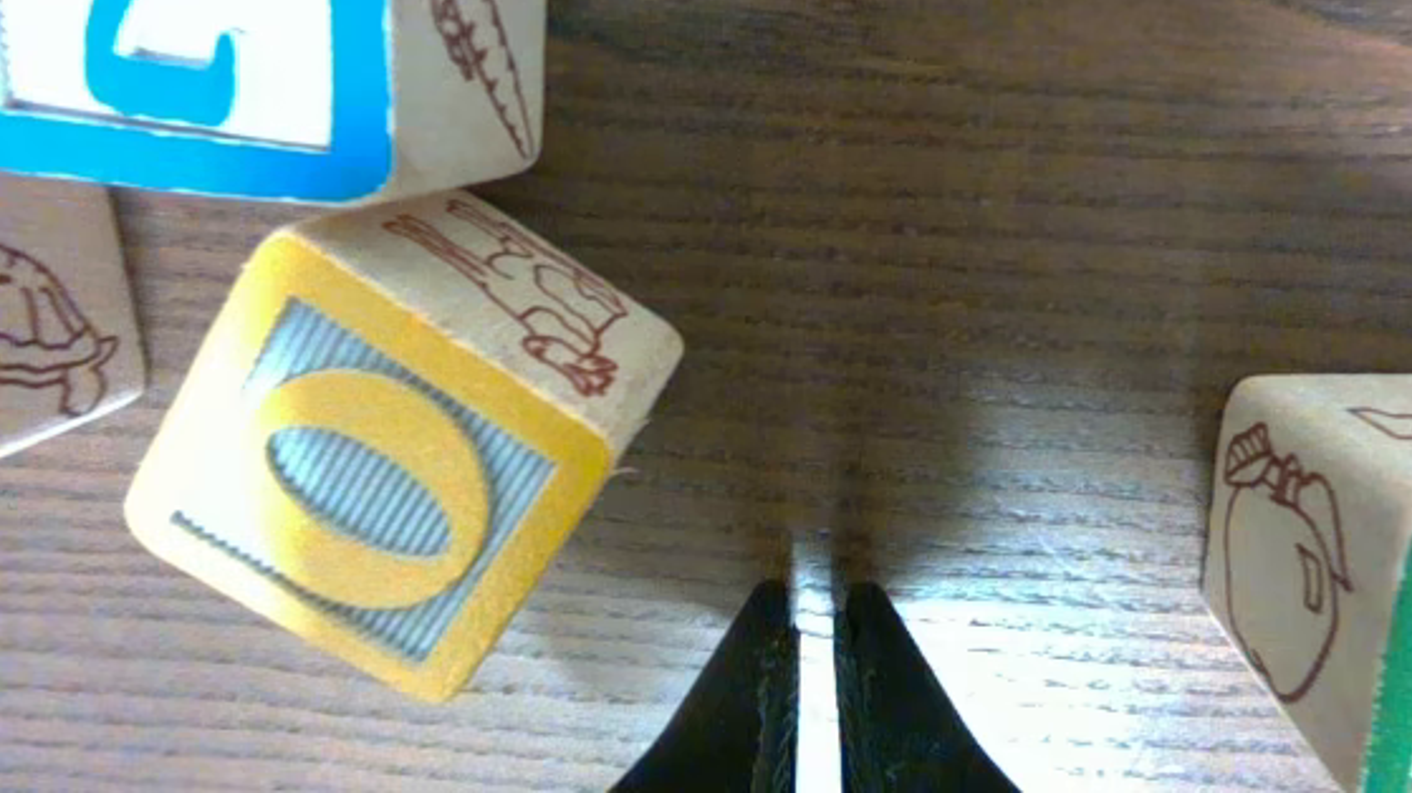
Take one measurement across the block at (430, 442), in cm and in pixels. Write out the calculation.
Actual span ≈ 3.0 cm
Edge pixels: (218, 319), (573, 526)
Apparent span = √((573 − 218)² + (526 − 319)²) = 411 px
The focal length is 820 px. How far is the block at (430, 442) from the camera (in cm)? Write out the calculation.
Depth = focal length × actual span / apparent span = 820 × 3.0 / 411 = 6.0 cm
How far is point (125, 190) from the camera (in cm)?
8.7
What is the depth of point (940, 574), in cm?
9.7
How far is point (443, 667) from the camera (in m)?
0.067
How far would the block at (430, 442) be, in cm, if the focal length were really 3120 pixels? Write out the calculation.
Depth = focal length × actual span / apparent span = 3120 × 3.0 / 411 = 22.8 cm
